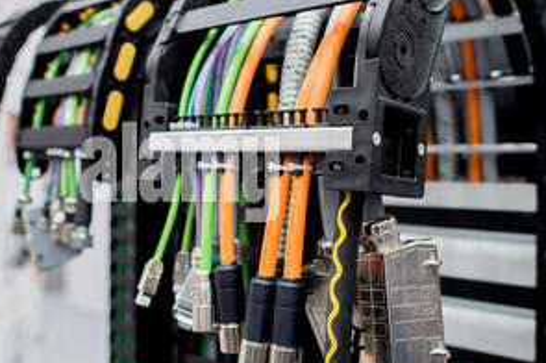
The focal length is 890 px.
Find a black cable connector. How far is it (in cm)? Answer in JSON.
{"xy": [287, 330], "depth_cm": 68.0}
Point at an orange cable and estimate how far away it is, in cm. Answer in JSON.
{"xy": [315, 100], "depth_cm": 69.7}
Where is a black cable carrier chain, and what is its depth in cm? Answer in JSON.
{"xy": [106, 71], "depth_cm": 88.1}
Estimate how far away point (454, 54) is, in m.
1.09
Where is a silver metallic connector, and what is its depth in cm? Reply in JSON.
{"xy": [186, 295], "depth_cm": 77.1}
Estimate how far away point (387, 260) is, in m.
0.66
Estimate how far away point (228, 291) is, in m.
0.73
